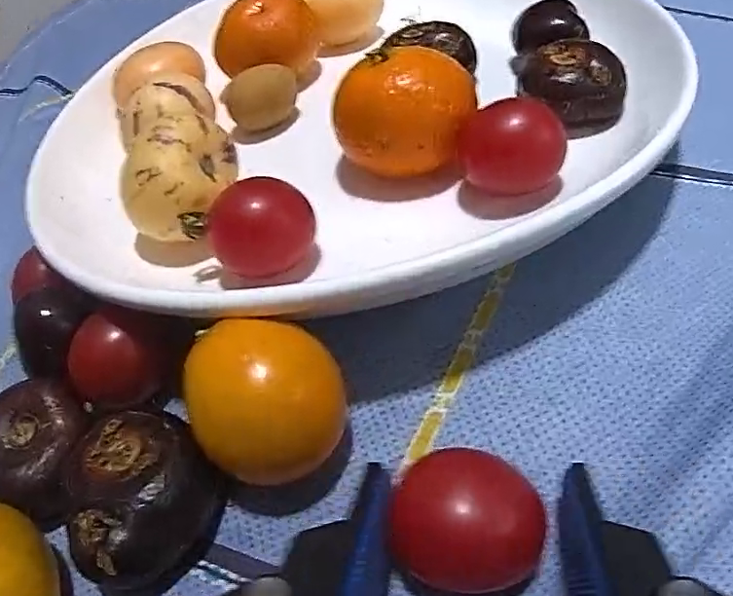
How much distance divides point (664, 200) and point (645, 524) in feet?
0.369

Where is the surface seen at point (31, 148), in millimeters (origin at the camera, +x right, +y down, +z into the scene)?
(-193, -85, 296)

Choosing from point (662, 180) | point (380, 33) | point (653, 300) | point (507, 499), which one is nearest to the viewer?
point (507, 499)

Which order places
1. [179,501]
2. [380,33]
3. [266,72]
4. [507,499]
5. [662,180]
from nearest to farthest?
[507,499] → [179,501] → [662,180] → [266,72] → [380,33]

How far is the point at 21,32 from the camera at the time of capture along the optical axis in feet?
3.885

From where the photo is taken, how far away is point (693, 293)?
0.149 m

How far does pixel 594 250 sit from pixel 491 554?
10.3cm

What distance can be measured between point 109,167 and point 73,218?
44mm

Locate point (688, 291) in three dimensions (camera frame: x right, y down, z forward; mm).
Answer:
(89, -3, 150)

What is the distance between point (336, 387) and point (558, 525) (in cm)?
5.6

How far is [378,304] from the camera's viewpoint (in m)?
0.143

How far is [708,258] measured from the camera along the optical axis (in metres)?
0.156

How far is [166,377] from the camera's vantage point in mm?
160

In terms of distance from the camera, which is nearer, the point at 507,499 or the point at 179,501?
the point at 507,499

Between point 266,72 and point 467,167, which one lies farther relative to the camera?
point 266,72

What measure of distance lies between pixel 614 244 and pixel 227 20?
184 millimetres

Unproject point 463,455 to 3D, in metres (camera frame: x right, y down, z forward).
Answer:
(0.018, 0.030, 0.112)

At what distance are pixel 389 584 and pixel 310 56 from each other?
209 mm

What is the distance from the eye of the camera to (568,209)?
128 mm

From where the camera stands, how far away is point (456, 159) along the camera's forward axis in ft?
0.590

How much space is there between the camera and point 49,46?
0.427 metres

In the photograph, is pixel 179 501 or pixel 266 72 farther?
pixel 266 72

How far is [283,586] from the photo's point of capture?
8.0cm
